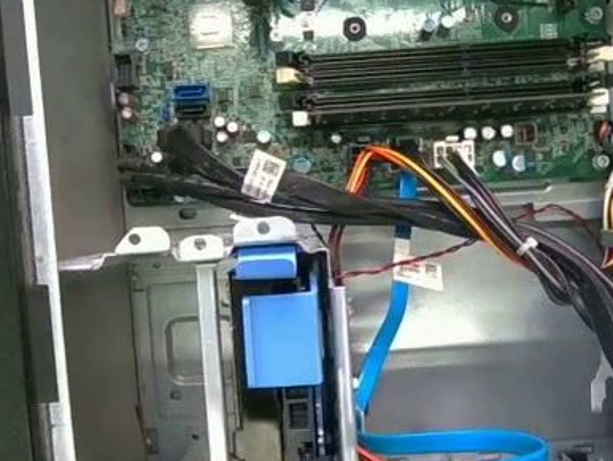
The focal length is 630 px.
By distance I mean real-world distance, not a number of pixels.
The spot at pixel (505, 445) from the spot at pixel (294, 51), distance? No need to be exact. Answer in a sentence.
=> The spot at pixel (505, 445) and the spot at pixel (294, 51) are 8 inches apart.
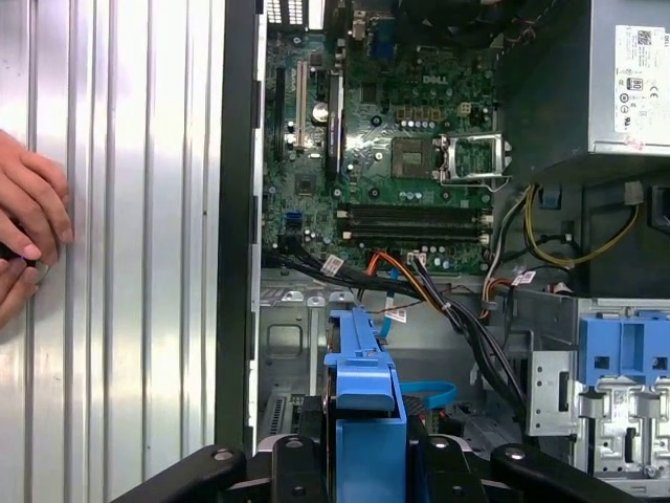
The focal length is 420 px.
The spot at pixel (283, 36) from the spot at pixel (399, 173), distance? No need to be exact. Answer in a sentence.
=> The spot at pixel (283, 36) and the spot at pixel (399, 173) are 7 inches apart.
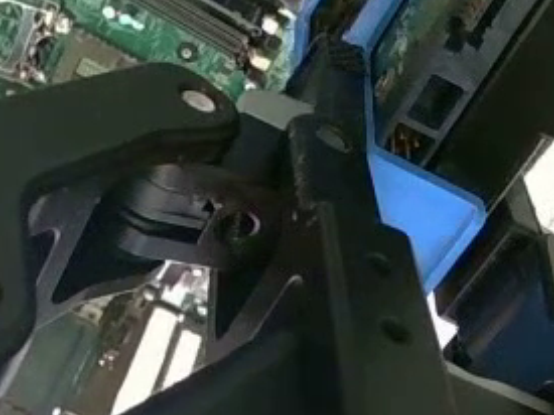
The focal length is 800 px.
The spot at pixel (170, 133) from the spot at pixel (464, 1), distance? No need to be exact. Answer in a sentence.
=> The spot at pixel (170, 133) and the spot at pixel (464, 1) are 2 inches apart.
